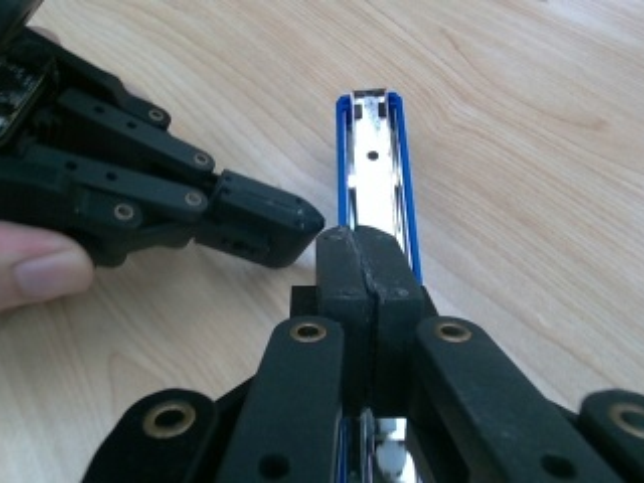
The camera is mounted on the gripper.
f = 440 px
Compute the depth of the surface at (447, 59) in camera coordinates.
22.8cm
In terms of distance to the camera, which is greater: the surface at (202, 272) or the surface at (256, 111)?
the surface at (256, 111)
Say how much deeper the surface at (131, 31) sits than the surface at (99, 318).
9.1cm
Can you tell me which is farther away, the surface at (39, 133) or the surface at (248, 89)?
the surface at (248, 89)
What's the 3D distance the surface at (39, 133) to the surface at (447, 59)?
19.1cm
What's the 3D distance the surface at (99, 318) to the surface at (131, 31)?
18.6cm
